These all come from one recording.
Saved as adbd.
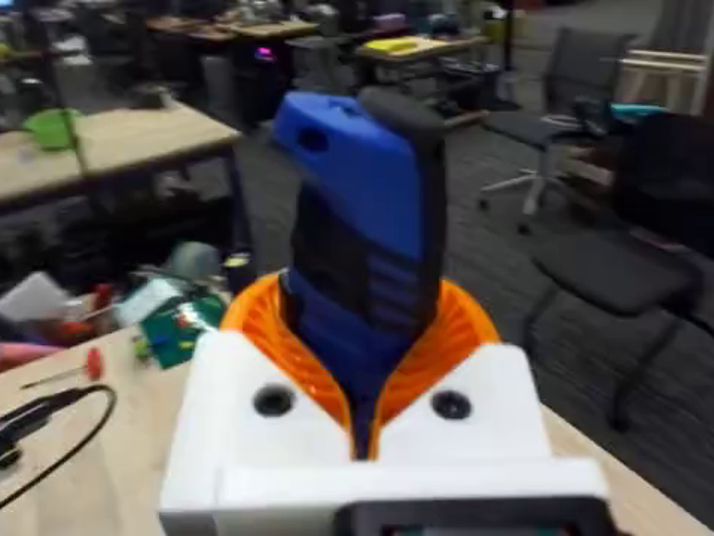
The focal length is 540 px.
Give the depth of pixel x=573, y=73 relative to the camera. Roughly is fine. ~293 cm.
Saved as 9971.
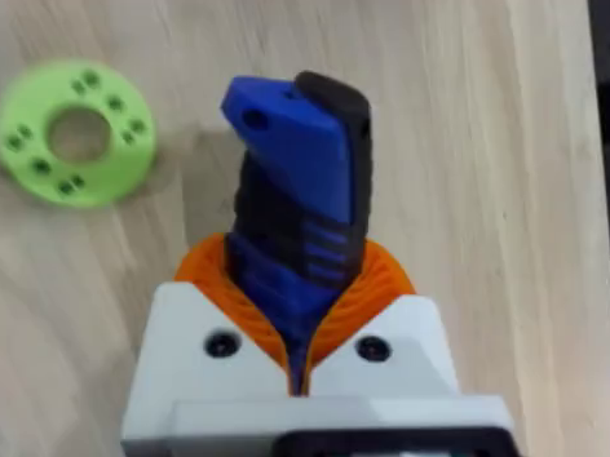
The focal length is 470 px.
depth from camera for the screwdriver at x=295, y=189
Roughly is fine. ~15 cm.
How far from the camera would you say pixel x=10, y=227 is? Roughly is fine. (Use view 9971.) ~29 cm.
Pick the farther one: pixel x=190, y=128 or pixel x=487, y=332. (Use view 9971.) Pixel x=487, y=332.
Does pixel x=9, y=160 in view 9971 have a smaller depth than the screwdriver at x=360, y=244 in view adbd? No.
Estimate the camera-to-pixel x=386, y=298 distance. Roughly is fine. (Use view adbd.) ~15 cm.
